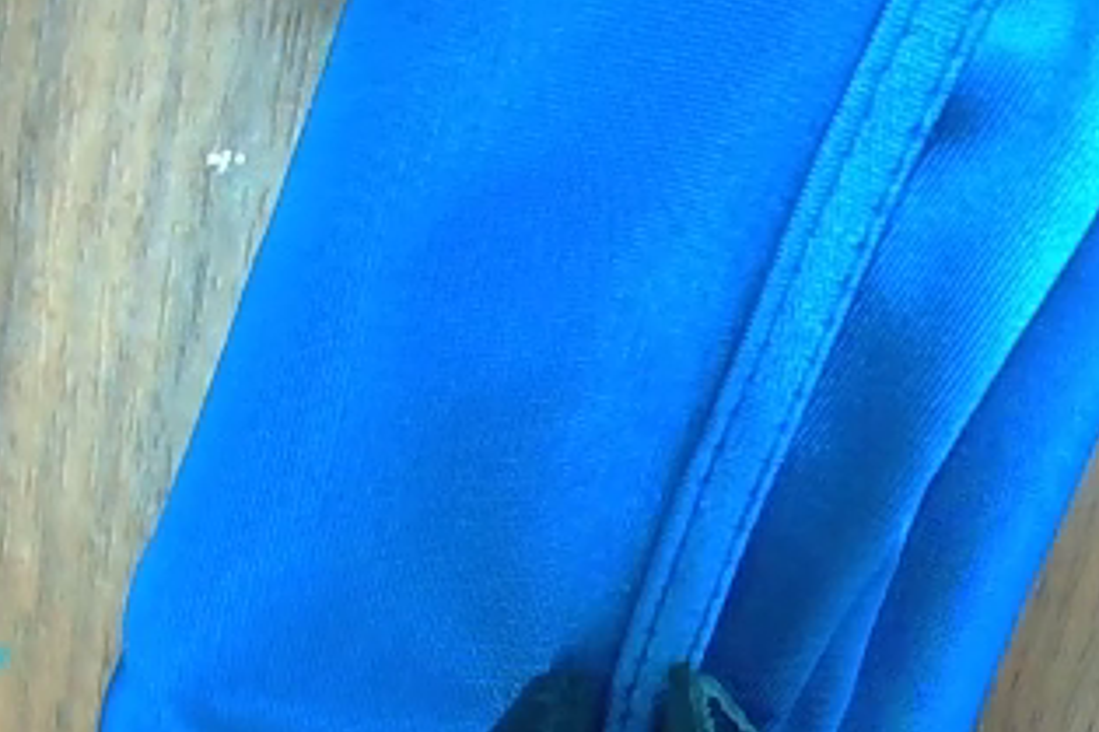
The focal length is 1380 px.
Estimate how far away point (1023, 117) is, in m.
0.12
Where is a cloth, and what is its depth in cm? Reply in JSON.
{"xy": [810, 43], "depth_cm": 12.3}
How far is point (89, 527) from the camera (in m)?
0.16
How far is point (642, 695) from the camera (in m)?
0.14
